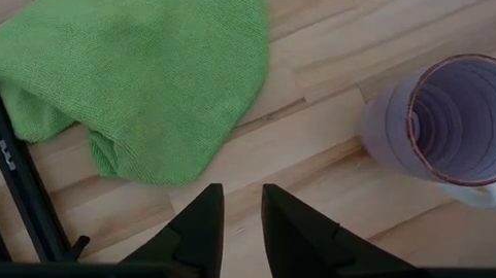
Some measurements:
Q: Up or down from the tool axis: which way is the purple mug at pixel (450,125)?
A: down
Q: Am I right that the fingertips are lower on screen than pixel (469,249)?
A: no
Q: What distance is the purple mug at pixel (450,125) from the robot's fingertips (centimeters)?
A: 25.1
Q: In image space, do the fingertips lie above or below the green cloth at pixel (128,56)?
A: below
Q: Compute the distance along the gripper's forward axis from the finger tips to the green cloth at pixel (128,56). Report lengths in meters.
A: 0.192
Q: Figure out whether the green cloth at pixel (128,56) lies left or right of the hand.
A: left
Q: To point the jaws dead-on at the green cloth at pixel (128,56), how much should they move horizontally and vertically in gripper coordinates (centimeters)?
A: left 8.3, then up 3.0
